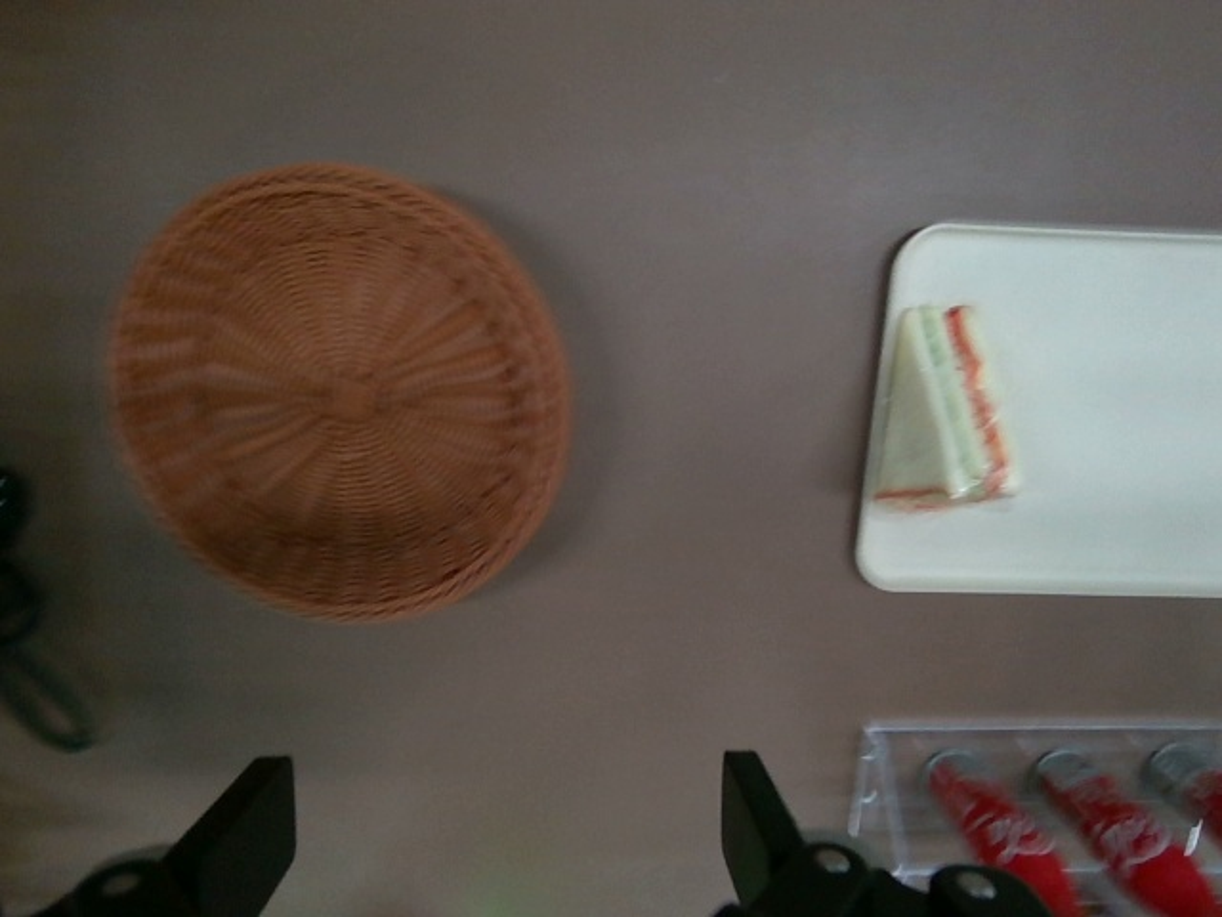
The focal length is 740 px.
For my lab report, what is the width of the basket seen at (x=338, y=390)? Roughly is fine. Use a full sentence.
Side to side, the width of the basket seen at (x=338, y=390) is about 29 cm.

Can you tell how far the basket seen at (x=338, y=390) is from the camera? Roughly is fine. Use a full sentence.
The range from the camera to the basket seen at (x=338, y=390) is 52 cm.

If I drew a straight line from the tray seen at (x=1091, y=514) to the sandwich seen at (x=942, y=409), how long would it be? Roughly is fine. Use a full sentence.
The distance separating the tray seen at (x=1091, y=514) and the sandwich seen at (x=942, y=409) is roughly 18 cm.

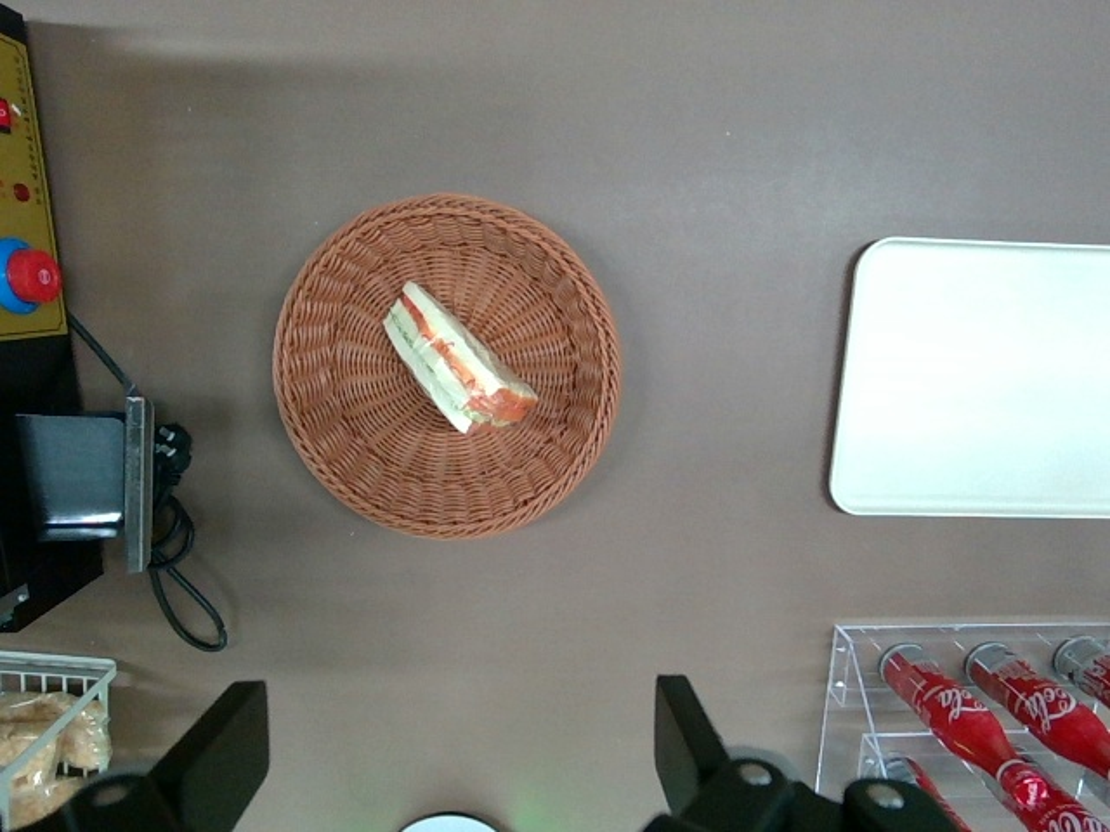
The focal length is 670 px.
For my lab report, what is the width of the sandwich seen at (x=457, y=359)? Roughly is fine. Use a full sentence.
Side to side, the width of the sandwich seen at (x=457, y=359) is about 6 cm.

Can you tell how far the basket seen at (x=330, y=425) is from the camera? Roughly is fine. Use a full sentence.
The range from the camera to the basket seen at (x=330, y=425) is 60 cm.

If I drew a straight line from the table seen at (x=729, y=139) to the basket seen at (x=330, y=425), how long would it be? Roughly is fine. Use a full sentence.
The distance separating the table seen at (x=729, y=139) and the basket seen at (x=330, y=425) is roughly 44 cm.

